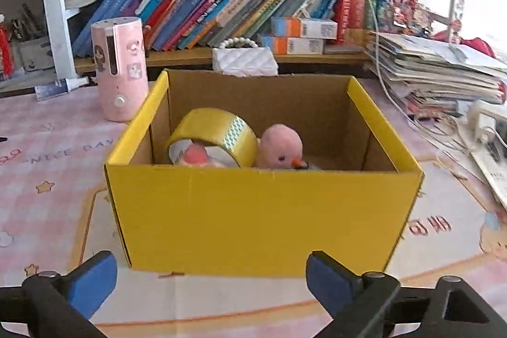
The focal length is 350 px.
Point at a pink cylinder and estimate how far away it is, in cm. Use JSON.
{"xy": [116, 39], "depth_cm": 48.3}
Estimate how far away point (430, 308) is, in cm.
6.8
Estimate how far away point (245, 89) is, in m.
0.419
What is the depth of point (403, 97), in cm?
59.2
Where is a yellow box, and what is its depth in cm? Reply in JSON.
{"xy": [241, 221], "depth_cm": 26.2}
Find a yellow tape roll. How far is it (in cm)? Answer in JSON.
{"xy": [207, 126], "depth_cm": 33.2}
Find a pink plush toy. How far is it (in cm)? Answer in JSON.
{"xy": [281, 147], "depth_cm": 35.1}
